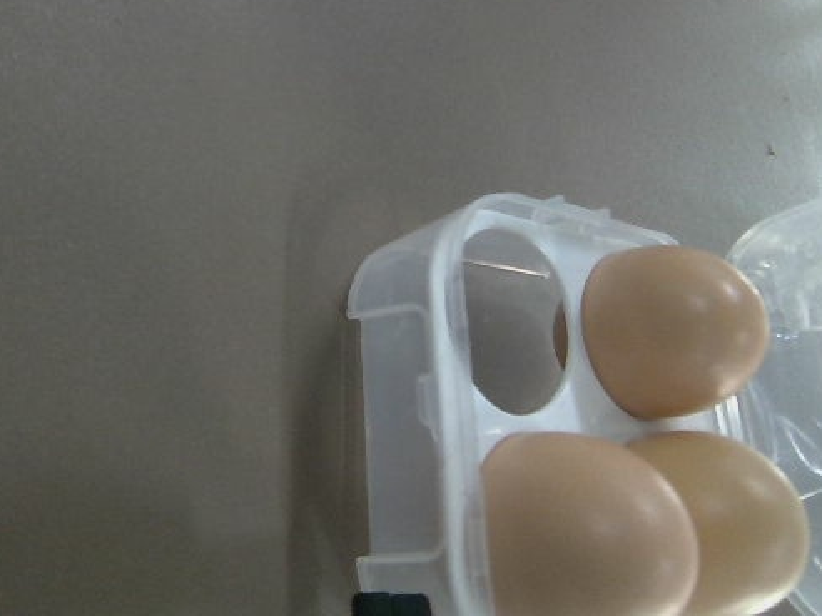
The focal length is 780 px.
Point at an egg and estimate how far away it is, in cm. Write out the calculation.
Location: (590, 531)
Opposite edges: (487, 524), (690, 524)
Apparent span = 690 - 487 = 203 px
True span: about 4.0 cm
Depth = focal length * true span / apparent span = 780 * 4.0 / 203 = 15.4 cm
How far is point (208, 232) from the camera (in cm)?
17.0
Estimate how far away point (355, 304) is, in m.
0.189
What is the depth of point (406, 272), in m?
0.177
